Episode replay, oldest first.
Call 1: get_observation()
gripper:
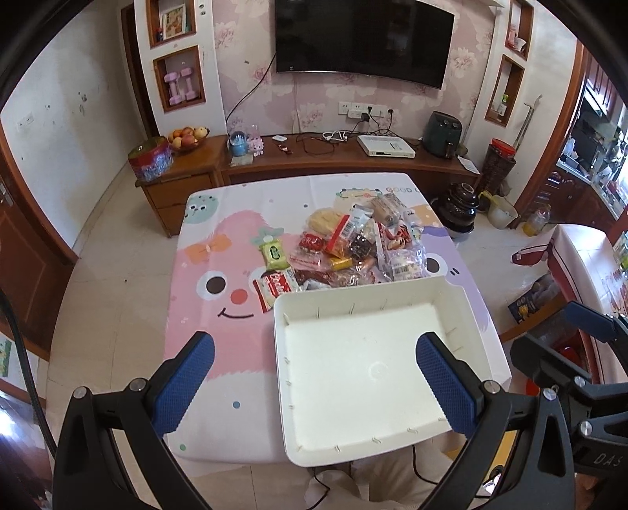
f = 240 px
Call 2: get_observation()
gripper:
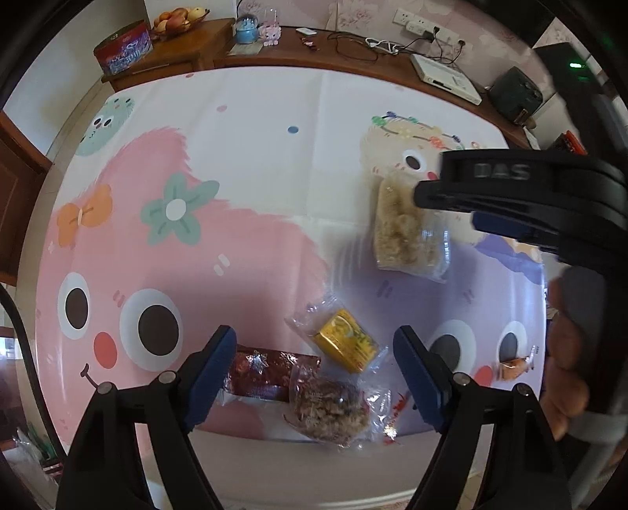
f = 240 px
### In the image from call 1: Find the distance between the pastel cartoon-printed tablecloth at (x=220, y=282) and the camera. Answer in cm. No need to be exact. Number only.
46

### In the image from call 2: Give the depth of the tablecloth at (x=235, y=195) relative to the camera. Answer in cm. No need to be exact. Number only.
19

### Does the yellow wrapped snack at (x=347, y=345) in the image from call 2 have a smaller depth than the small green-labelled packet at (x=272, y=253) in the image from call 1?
yes

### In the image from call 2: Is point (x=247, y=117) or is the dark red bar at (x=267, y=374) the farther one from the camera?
point (x=247, y=117)

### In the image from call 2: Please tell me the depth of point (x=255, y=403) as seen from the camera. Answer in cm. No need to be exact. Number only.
16

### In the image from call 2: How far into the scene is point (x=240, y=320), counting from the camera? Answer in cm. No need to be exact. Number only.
17

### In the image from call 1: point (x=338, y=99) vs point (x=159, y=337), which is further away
point (x=338, y=99)

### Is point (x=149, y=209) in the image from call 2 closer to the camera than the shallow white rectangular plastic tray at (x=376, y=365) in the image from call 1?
yes

